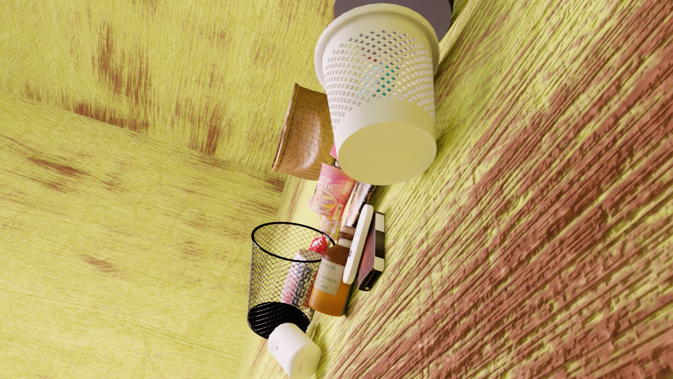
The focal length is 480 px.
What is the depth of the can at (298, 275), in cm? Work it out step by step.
Edges: (309, 249), (292, 305)
True size ≈ 14.3 cm
Size in the image = √((309 - 292)² + (305 - 249)²) = 59 px
Distance = focal length × true size / size in the image = 480 × 14.3 / 59 = 116.3 cm
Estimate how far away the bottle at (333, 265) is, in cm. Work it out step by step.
Edges: (351, 226), (325, 314)
True size ≈ 16.4 cm
Size in the image = √((351 - 325)² + (314 - 226)²) = 92 px
Distance = focal length × true size / size in the image = 480 × 16.4 / 92 = 85.6 cm
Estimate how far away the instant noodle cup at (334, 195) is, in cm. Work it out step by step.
Edges: (339, 168), (324, 216)
True size ≈ 11.0 cm
Size in the image = √((339 - 324)² + (216 - 168)²) = 50 px
Distance = focal length × true size / size in the image = 480 × 11.0 / 50 = 105.6 cm
